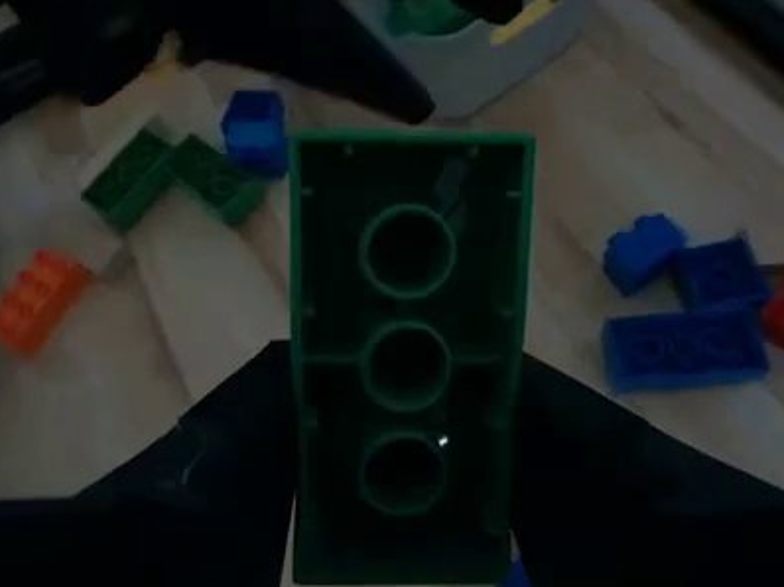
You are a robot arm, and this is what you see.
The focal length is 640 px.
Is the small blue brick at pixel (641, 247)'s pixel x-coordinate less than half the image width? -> no
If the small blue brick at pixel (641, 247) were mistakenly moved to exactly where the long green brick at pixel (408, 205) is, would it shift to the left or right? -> left
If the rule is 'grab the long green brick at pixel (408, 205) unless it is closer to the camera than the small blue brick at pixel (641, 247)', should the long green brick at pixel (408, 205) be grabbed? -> no
